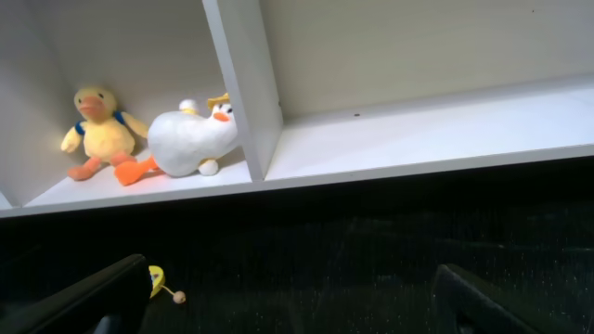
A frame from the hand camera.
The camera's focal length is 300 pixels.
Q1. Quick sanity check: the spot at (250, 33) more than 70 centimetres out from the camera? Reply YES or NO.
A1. NO.

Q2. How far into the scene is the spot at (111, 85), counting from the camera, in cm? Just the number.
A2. 46.8

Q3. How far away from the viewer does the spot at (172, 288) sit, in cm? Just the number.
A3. 33.4

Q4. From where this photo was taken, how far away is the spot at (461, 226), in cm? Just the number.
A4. 33.0

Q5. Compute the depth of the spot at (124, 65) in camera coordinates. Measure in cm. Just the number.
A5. 45.4

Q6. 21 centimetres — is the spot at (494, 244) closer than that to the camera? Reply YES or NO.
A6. NO.

